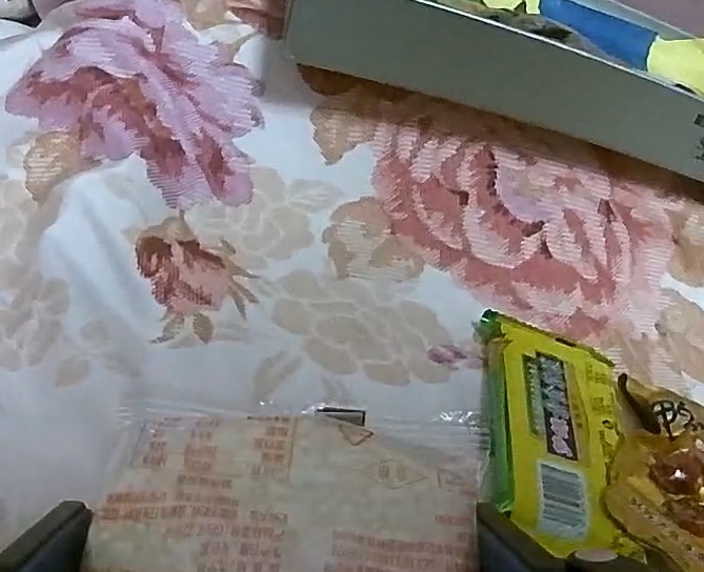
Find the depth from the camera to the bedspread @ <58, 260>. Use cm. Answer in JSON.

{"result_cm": 24.6}

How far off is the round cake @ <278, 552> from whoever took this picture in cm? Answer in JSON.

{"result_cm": 11.3}

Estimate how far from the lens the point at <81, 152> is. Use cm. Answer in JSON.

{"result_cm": 28.8}

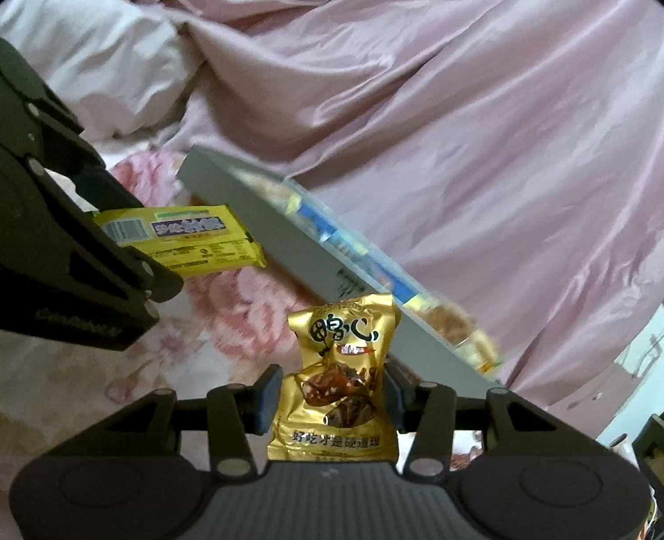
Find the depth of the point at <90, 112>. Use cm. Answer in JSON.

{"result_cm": 24.7}

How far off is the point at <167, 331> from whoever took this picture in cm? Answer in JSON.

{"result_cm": 20.6}

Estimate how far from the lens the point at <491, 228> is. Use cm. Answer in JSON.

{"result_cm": 52.4}

